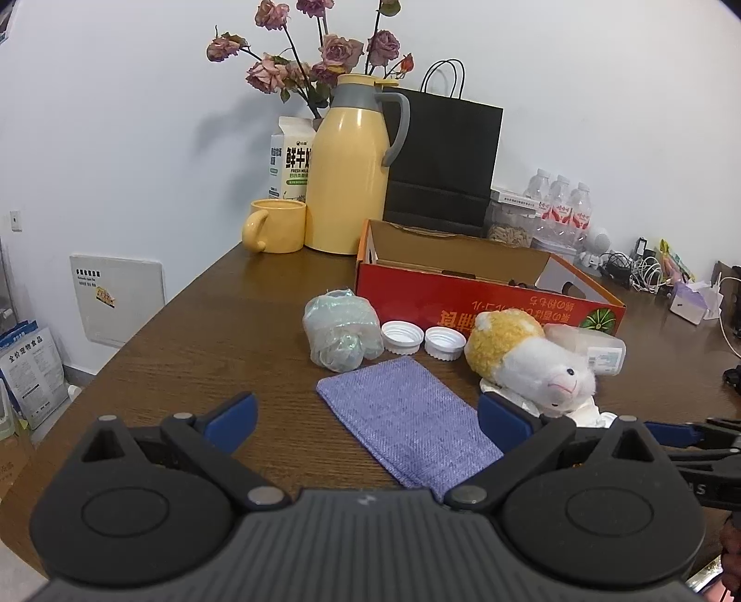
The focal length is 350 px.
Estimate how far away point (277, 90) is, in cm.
52.2
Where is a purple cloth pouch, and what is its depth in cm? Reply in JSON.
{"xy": [408, 417], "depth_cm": 24.0}
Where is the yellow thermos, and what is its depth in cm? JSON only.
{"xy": [352, 167], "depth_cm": 51.8}
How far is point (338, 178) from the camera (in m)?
0.525
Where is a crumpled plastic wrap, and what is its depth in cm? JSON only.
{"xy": [341, 334], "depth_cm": 26.6}
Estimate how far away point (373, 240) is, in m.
0.538
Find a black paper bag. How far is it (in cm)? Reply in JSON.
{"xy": [445, 162], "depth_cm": 64.6}
